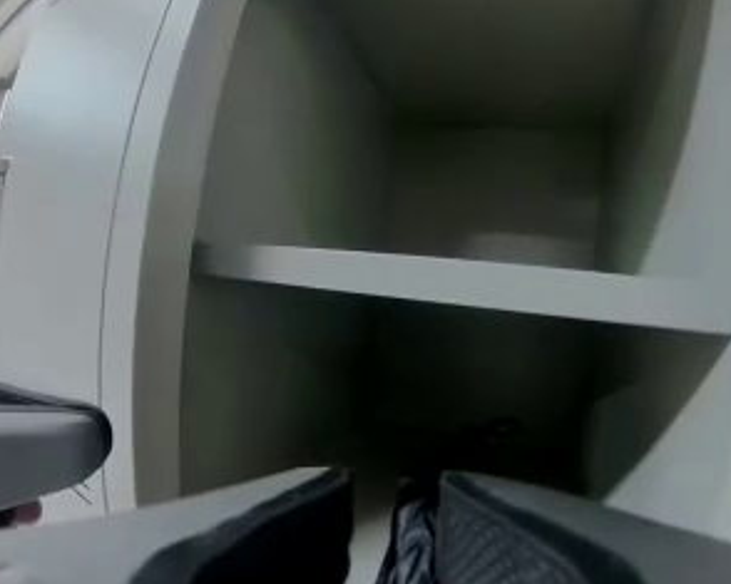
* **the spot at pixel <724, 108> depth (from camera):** 12 cm
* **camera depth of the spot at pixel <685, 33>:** 16 cm
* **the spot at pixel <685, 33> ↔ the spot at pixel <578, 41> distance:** 13 cm
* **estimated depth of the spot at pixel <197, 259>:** 23 cm
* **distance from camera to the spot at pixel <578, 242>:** 45 cm
